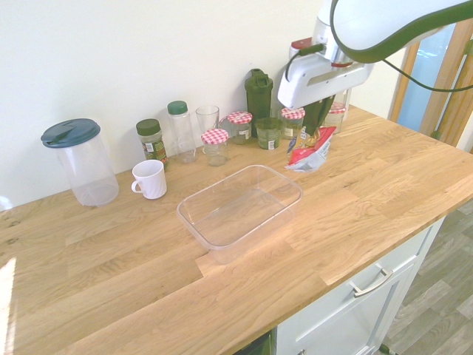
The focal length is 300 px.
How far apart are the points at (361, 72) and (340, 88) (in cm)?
5.0
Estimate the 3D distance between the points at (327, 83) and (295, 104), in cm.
7.0
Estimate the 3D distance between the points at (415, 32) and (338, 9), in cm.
8.4
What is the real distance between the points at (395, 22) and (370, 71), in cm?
27.6
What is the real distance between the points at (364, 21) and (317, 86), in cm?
18.9
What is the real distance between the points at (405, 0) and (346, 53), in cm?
7.7
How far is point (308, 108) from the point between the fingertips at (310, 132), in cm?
6.7
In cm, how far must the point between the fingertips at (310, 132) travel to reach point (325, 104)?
7.6
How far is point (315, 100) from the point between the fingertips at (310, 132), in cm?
9.6
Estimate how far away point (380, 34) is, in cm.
31.0
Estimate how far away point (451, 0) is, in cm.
26.3
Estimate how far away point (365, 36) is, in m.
0.318
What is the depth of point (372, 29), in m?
0.311
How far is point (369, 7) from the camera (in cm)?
30.3
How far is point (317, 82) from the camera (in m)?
0.496
